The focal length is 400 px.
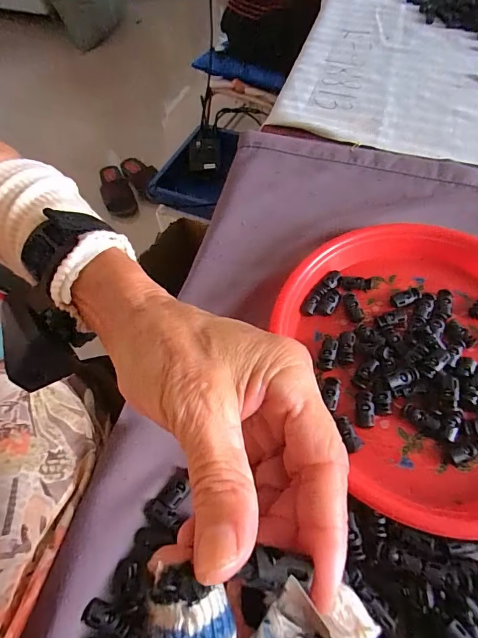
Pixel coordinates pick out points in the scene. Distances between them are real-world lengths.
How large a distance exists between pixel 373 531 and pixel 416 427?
84mm

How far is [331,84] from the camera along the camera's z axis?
55.2 centimetres

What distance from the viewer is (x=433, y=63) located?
0.564 m

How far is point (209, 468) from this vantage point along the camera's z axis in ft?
0.444

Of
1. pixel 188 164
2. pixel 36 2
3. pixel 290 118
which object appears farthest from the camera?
pixel 36 2

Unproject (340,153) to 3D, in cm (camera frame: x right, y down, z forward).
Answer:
(13.0, -20.9, 47.2)

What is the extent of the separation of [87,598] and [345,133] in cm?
52.8

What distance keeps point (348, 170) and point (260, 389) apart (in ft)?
1.277

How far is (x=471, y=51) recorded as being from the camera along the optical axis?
57.3 centimetres

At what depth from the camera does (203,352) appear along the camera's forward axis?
0.506 feet

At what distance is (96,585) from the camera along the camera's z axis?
283 mm

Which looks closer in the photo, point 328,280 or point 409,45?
point 328,280

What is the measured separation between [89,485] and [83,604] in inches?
2.67

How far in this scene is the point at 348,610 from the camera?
5.43 inches

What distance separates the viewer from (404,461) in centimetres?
30.8

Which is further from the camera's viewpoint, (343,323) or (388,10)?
(388,10)

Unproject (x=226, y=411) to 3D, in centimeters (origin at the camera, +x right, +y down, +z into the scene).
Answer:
(-0.3, 3.1, 14.5)

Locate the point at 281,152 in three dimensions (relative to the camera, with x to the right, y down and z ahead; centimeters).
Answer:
(5.6, -21.4, 48.1)

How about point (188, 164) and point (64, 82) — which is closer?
point (188, 164)

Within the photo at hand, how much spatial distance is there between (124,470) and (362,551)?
0.173m

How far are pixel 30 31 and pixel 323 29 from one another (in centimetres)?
171.6

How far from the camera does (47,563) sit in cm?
28.4

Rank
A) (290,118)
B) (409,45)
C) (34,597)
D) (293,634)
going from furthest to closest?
1. (409,45)
2. (290,118)
3. (34,597)
4. (293,634)
